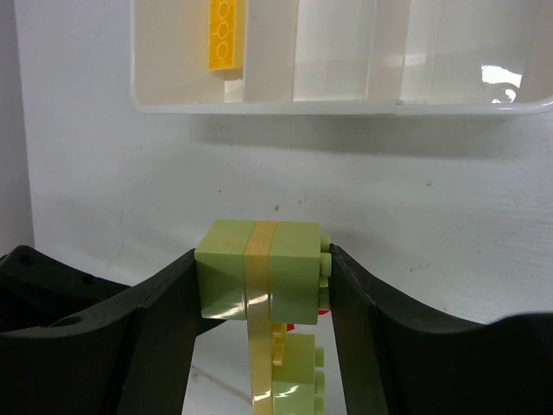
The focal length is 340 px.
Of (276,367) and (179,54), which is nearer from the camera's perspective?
(276,367)

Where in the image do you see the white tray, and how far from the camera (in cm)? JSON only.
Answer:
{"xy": [346, 105], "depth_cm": 16.5}

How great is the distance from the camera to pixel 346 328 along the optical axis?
0.345ft

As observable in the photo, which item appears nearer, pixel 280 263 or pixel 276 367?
pixel 280 263

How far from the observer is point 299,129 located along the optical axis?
0.286m

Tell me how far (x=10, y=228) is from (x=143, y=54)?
1.946 ft

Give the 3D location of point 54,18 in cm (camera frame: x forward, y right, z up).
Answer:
(48.5, -32.1, 27.5)

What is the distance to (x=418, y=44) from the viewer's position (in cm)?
22.4

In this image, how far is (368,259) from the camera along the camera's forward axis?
10.47 inches

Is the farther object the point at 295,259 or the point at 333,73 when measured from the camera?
the point at 333,73

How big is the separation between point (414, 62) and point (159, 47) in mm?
187

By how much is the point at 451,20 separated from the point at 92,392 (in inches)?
10.16

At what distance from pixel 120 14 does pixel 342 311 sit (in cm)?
44.4

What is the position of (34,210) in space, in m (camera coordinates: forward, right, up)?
(0.599, -0.432, -0.001)

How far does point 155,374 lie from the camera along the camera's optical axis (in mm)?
87

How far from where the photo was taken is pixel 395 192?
9.79 inches

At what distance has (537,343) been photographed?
0.033 metres

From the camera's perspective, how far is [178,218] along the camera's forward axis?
38.5cm
